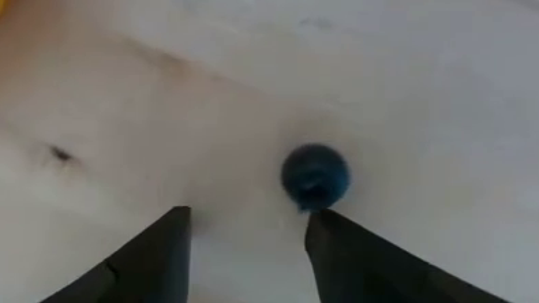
(1) My fingers vs the small dark blue ball seen at (314, 175): how far apart, left to right?
Solution: right by 13 millimeters
(2) In the eye-in-hand camera, how far vertically is the small dark blue ball seen at (314, 175) from the gripper's approach line?
Solution: up by 15 millimeters
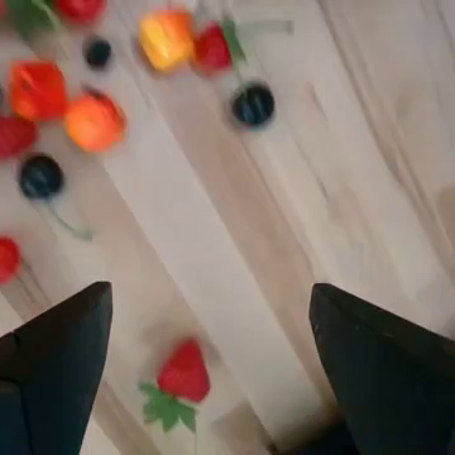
(3) My fingers vs the red strawberry seen at (14, 130): how far apart, left to right?
Solution: left by 90 millimeters
(4) In the eye-in-hand camera, how far vertically is the red strawberry seen at (14, 130) from the gripper's approach line?
Solution: up by 30 millimeters
